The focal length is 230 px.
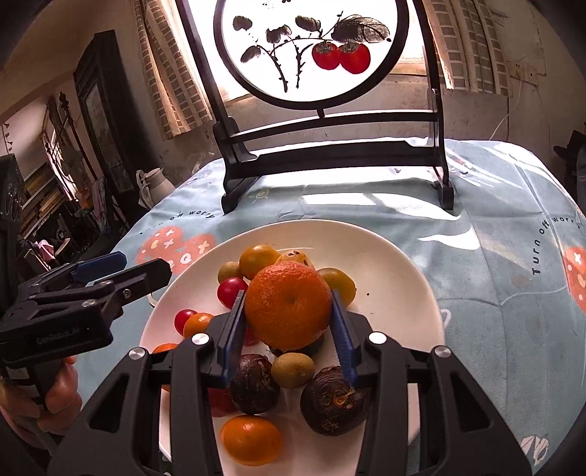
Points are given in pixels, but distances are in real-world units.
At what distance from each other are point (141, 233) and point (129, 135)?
1.215 m

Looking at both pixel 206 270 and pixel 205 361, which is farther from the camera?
pixel 206 270

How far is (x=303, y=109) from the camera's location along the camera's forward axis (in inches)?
11.63

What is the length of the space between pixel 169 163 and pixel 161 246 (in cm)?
127.3

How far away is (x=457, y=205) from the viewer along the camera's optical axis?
23.1 centimetres

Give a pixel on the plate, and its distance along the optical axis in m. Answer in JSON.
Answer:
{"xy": [395, 285], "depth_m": 0.164}

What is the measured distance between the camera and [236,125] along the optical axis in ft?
1.227

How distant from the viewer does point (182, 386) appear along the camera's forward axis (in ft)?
0.166

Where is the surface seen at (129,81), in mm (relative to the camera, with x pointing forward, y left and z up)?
(917, 1062, 1040)

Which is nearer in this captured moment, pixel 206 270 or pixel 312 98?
pixel 206 270

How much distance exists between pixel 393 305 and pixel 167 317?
217mm

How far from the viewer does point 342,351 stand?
0.261ft

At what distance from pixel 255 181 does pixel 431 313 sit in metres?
0.382

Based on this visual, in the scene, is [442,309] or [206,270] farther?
[206,270]

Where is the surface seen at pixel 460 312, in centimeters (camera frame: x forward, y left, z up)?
(14.0, -14.1, -6.1)

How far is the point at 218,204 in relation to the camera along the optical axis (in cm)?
40.3

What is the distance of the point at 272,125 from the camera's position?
32.5cm

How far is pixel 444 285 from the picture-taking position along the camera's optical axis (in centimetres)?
16.6
